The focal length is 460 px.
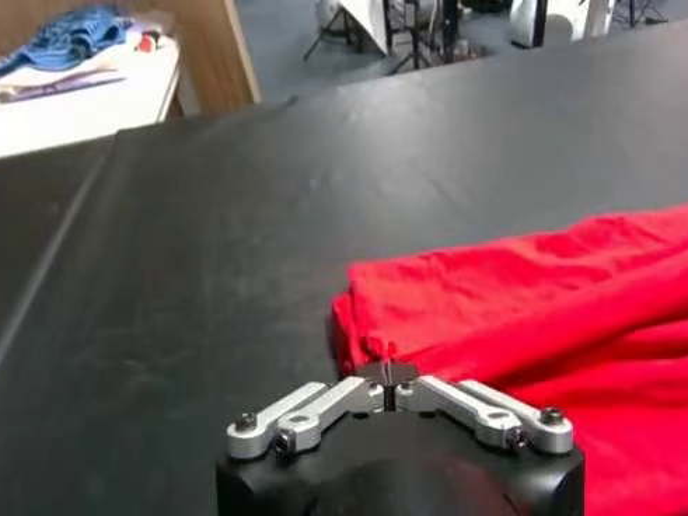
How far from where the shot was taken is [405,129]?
49.7 centimetres

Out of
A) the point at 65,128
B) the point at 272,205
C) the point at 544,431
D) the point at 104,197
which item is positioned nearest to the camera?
the point at 544,431

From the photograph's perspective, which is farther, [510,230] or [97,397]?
[510,230]

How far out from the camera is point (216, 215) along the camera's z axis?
1.408 feet

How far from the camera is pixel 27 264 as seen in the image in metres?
0.416

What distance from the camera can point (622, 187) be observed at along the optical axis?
370 mm

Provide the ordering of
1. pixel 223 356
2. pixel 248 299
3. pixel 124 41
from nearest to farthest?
pixel 223 356 → pixel 248 299 → pixel 124 41

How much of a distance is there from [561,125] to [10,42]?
1318 millimetres

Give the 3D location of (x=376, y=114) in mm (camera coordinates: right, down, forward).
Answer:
(38, -167, 536)

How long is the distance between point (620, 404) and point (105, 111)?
0.741 m

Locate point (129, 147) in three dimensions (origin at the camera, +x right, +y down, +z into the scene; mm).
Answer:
(-259, -133, 568)

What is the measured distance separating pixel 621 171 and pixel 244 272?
33.0cm

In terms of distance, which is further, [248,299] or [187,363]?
[248,299]

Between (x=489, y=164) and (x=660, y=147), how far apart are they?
0.510 feet

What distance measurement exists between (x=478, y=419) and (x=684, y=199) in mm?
306

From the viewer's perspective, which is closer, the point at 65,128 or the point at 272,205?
the point at 272,205

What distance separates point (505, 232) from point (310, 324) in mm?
165

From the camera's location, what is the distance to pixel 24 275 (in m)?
0.405

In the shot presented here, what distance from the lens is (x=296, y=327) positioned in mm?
311

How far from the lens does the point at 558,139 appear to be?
440 millimetres

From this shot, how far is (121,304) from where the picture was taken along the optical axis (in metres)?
0.355

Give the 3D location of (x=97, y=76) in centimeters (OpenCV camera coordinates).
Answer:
(-40.8, -30.0, 77.9)

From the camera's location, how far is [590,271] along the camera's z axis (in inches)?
11.01
